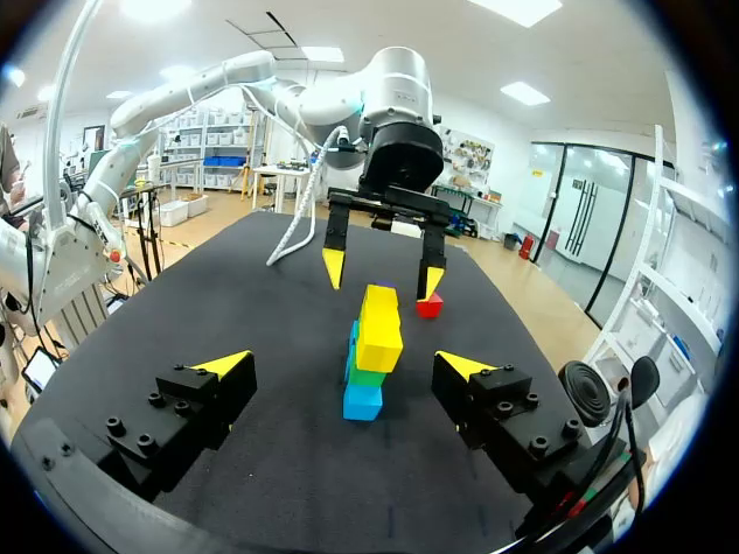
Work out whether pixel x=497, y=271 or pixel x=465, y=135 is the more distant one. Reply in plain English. Of the pair pixel x=497, y=271 and pixel x=465, y=135, the one farther out is pixel x=465, y=135.
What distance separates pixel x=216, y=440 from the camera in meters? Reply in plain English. Pixel x=216, y=440 has a depth from the camera of 0.06 metres.
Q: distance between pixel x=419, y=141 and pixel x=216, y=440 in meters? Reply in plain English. The 3D distance between pixel x=419, y=141 and pixel x=216, y=440 comes to 0.23 metres.
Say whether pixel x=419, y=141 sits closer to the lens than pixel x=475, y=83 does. yes
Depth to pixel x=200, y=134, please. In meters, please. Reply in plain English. The distance between the lens and pixel x=200, y=134 is 3.47 metres.
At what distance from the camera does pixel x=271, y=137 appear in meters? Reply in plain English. In this image, the depth of pixel x=271, y=137 is roughly 3.69 metres.
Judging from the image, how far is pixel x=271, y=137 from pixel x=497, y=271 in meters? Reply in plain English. The vector from pixel x=271, y=137 to pixel x=497, y=271 has a length of 4.29 metres.
